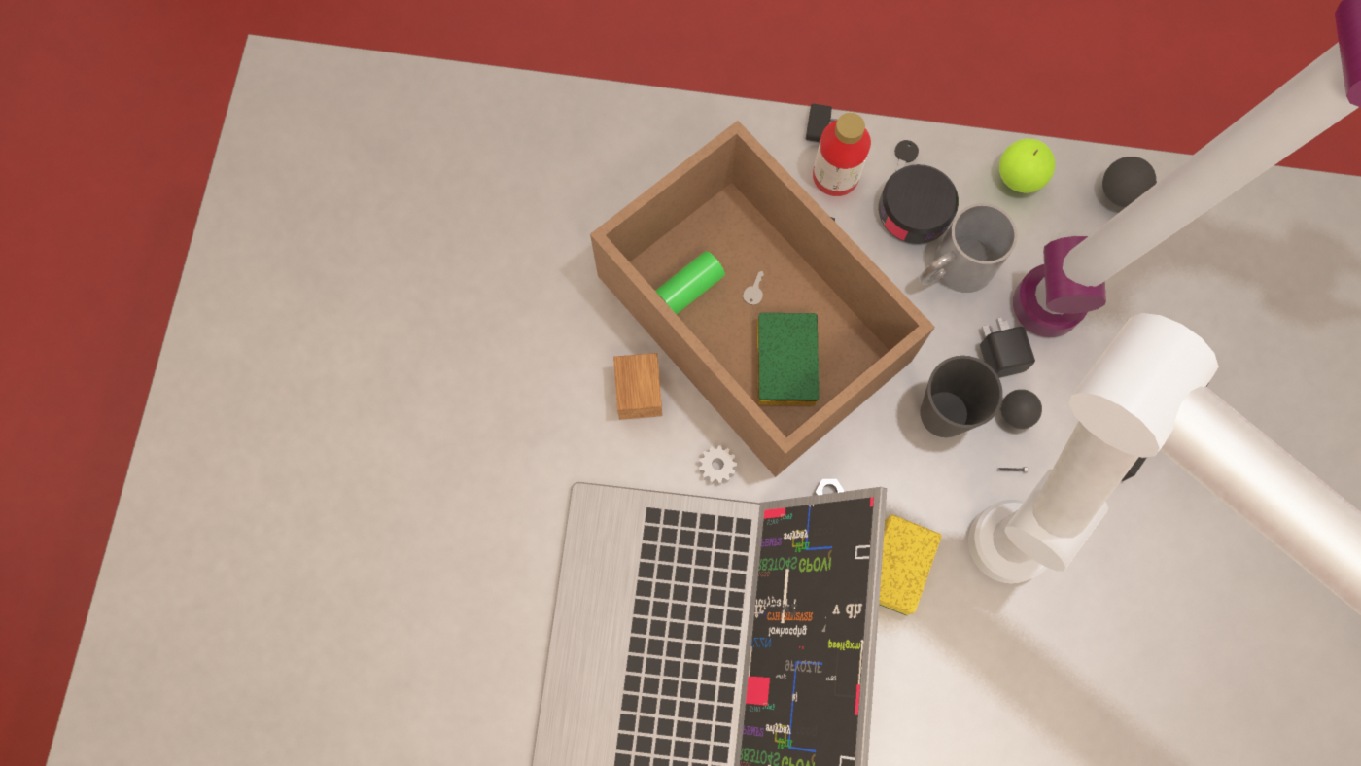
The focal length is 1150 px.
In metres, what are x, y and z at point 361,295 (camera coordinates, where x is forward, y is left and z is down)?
(1.280, 0.356, -0.098)

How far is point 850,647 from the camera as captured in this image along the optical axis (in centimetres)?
103.6

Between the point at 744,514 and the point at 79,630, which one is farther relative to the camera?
the point at 79,630

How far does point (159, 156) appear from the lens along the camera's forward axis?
7.231ft

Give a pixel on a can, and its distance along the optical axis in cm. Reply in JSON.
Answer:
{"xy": [918, 203], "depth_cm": 127.3}

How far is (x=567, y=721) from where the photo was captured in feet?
3.757

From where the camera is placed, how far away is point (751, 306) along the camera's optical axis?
1274mm

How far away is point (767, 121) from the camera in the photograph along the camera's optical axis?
1.339 metres

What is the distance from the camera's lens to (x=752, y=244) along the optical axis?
1.294m

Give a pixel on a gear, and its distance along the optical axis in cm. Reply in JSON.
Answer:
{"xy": [714, 472], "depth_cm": 121.0}

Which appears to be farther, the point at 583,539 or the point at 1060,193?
the point at 1060,193

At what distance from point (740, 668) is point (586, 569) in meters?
0.186

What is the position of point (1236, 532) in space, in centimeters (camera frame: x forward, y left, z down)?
(121.0, -58.6, 15.7)

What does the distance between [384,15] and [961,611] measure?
1713mm

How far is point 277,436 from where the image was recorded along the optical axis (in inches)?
48.65

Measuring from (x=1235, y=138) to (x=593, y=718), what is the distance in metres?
0.781

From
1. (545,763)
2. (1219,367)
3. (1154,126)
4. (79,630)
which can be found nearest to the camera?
(545,763)

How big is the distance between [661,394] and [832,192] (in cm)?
30.5

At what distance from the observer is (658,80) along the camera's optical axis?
2.251 m
